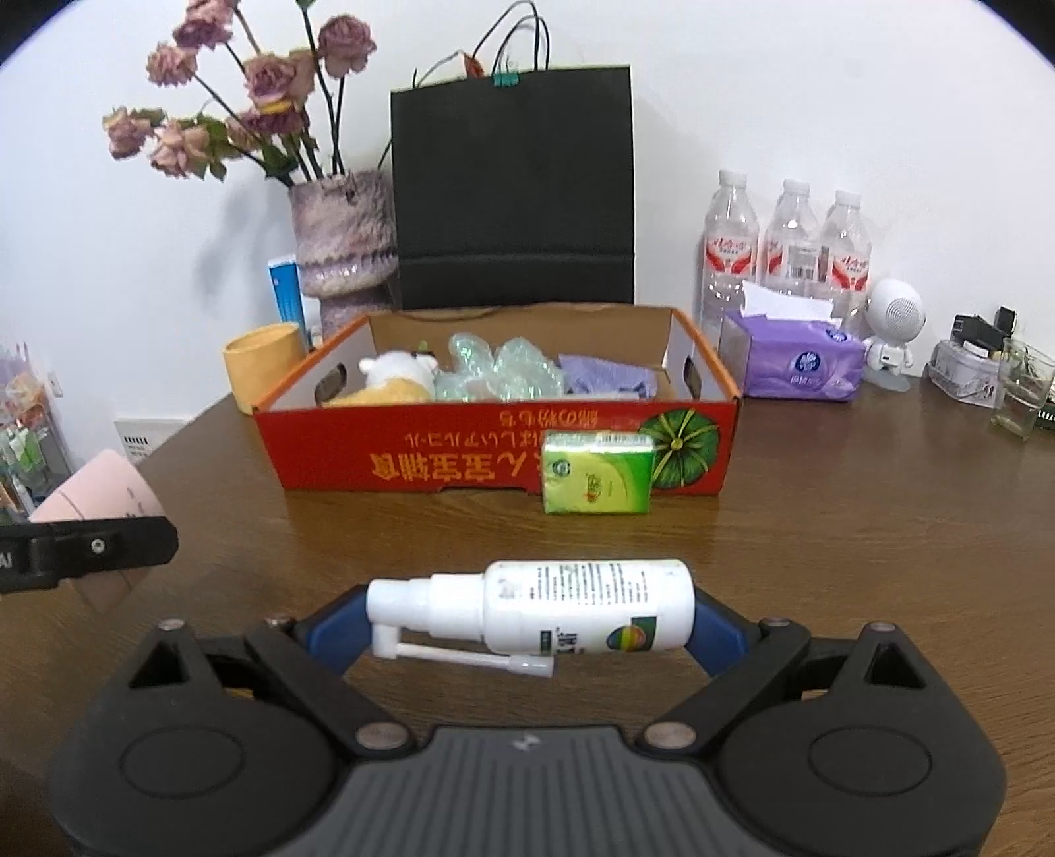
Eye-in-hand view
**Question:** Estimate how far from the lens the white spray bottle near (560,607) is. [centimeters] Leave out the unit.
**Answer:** 12

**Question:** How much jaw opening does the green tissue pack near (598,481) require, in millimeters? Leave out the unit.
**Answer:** 65

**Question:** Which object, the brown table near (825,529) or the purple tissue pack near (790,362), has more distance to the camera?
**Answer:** purple tissue pack

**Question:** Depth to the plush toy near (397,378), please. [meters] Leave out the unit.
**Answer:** 0.35

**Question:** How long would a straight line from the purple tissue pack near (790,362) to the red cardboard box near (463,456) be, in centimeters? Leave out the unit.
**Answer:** 32

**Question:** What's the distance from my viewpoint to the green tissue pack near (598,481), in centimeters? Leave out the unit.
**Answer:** 29

